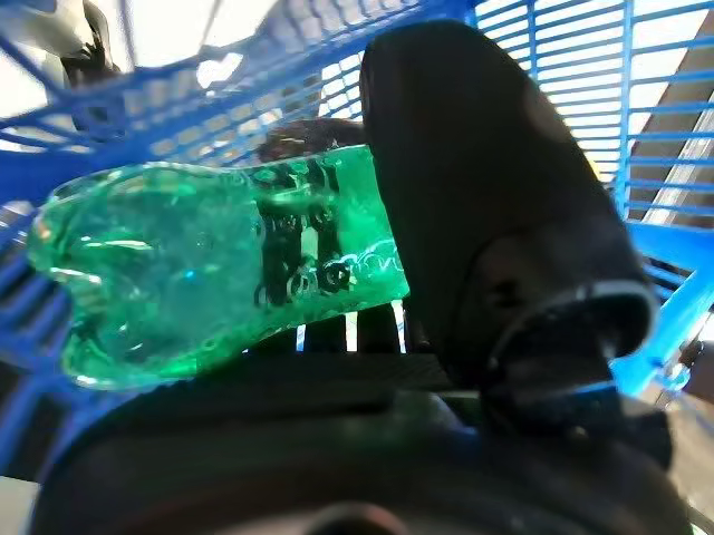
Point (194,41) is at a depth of fifty centimetres.
